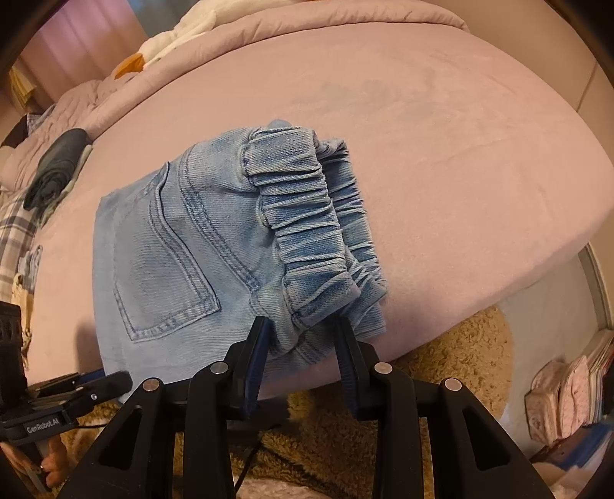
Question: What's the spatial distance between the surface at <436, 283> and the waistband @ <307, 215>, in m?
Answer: 0.084

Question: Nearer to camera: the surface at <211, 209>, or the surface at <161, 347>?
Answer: surface at <211, 209>

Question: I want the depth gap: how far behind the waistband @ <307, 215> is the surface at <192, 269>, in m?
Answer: 0.026

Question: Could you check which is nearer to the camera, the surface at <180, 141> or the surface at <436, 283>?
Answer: surface at <436, 283>

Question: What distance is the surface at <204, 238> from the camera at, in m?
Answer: 0.120

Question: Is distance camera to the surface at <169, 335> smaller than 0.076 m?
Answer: No

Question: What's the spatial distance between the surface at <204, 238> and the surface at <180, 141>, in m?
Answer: 0.210

